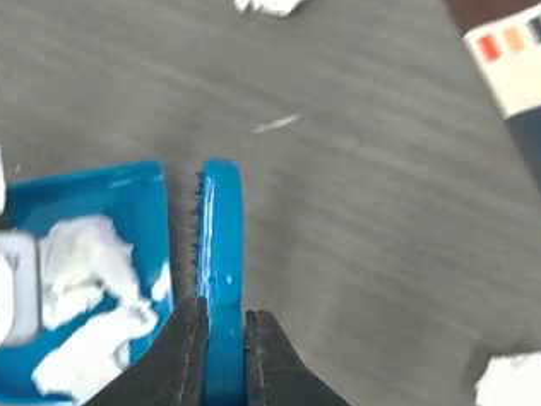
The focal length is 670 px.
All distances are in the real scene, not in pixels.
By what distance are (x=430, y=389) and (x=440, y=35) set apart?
184mm

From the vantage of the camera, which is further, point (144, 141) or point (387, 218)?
point (144, 141)

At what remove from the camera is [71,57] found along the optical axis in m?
0.41

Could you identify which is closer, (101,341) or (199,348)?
(199,348)

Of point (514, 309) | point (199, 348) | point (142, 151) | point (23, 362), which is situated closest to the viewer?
point (199, 348)

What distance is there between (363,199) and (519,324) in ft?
0.32

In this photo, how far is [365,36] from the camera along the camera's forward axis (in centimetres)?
37.3

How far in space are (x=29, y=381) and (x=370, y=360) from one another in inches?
6.99

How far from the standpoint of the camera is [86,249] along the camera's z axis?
13.14 inches

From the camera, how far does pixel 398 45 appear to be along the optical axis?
36.8 cm

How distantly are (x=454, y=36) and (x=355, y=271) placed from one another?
13.5 cm

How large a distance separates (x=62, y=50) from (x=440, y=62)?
0.22 meters

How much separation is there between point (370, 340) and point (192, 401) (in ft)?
0.83

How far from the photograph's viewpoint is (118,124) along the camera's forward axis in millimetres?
391

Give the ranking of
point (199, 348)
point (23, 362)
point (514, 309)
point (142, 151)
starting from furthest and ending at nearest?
point (142, 151)
point (23, 362)
point (514, 309)
point (199, 348)

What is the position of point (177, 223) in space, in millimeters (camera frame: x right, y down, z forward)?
(-52, 12, 368)

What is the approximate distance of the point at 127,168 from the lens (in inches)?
14.06

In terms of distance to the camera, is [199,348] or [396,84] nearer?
[199,348]

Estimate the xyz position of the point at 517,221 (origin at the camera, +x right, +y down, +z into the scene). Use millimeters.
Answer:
(121, 10, 334)

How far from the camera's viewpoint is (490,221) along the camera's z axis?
1.104 feet

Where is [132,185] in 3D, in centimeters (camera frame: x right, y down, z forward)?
(-7.5, -0.9, 36.4)

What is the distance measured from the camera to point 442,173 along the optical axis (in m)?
0.35

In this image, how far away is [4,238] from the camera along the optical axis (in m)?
0.24
